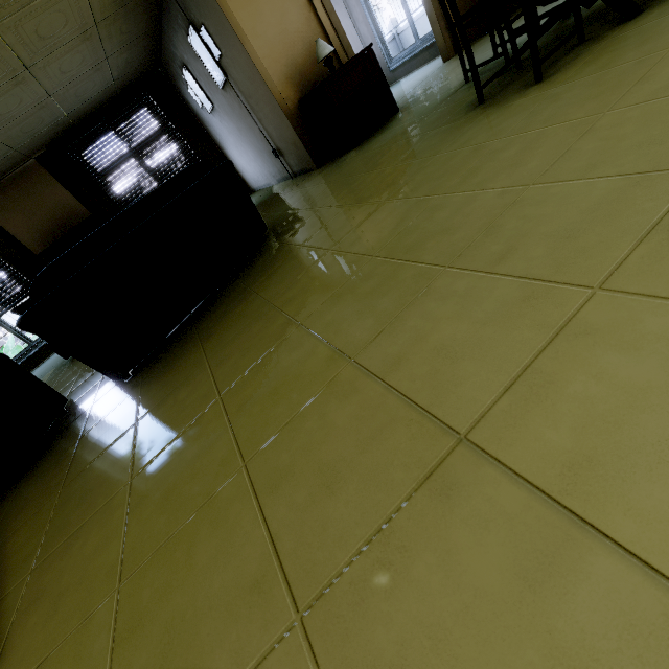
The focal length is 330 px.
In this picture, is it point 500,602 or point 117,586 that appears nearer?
point 500,602

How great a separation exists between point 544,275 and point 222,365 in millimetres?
1478

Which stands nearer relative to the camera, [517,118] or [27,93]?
[517,118]

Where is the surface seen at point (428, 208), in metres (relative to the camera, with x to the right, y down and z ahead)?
(0.48, -0.65, 1.72)

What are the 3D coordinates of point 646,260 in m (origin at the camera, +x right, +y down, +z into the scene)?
(0.75, -0.18, 0.80)

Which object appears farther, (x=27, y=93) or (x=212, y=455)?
(x=27, y=93)

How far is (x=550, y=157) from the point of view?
1395 mm

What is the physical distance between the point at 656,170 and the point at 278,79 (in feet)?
15.1

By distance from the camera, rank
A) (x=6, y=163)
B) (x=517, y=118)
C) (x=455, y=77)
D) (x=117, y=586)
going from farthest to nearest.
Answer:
(x=6, y=163)
(x=455, y=77)
(x=517, y=118)
(x=117, y=586)

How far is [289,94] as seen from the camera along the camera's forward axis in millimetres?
4383

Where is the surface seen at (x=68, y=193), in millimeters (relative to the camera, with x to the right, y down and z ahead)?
(-5263, -2781, 6617)

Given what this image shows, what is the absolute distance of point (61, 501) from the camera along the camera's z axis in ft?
5.52

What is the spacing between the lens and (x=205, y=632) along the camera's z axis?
0.75 metres

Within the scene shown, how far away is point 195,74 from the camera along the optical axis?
569cm

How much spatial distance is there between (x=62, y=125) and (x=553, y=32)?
24.6 feet

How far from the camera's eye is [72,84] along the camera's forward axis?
5012 millimetres

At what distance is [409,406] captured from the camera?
34.9 inches

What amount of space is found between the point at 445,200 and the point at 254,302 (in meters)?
1.29

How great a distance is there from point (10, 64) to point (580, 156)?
574cm

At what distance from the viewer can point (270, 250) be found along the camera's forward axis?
2967 mm

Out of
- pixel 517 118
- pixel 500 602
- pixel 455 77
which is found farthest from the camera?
pixel 455 77

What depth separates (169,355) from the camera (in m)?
2.40

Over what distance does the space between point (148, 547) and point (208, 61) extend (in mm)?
6234
